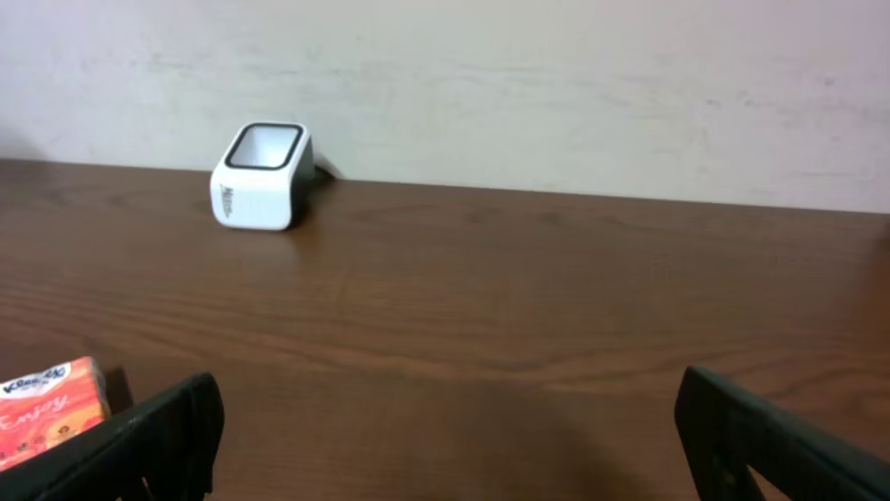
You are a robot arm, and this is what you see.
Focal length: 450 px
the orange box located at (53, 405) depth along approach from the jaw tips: 12.0 cm
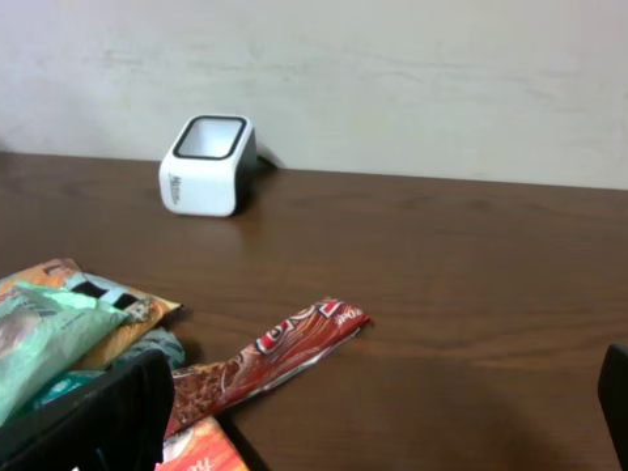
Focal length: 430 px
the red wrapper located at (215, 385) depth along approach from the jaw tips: 11.8 cm
